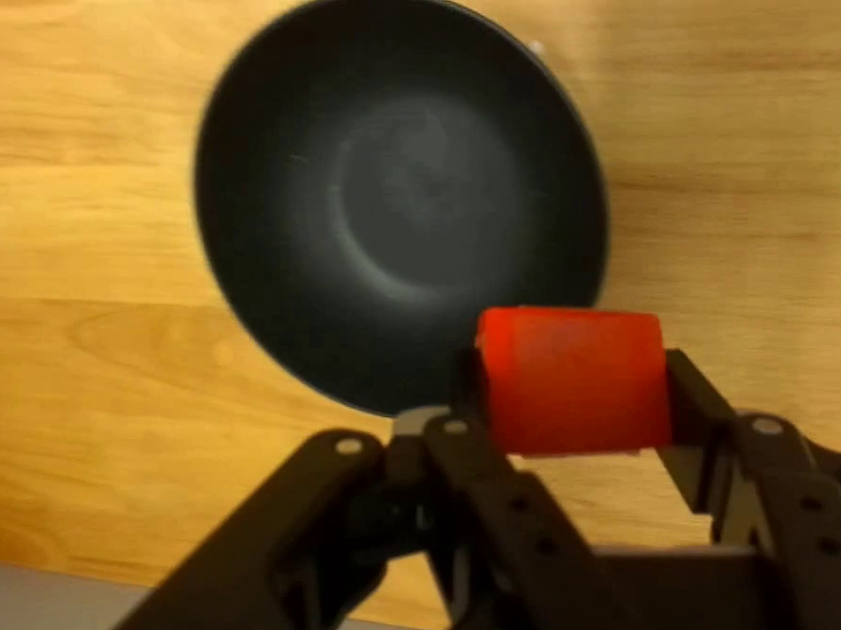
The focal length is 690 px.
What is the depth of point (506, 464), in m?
0.11
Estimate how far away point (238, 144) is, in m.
0.30
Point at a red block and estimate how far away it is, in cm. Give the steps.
Location: (578, 378)
Edge pixels: (484, 383), (667, 377)
Apparent span = √((667 − 484)² + (383 − 377)²) = 183 px
True span ≈ 4.2 cm
Depth = focal length × true span ÷ apparent span = 690 × 4.2 ÷ 183 = 15.8 cm
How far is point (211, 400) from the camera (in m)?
0.43
